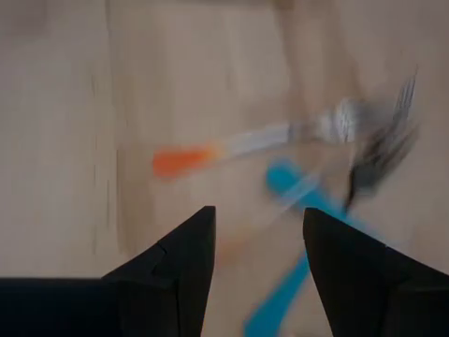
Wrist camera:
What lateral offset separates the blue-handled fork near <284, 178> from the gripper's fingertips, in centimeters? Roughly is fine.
2 cm to the right
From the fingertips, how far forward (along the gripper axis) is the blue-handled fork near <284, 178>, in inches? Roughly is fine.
4 in
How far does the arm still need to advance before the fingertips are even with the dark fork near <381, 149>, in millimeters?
108 mm
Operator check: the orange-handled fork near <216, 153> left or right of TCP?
left
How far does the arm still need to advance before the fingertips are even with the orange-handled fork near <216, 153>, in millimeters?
105 mm
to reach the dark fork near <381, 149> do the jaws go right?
yes
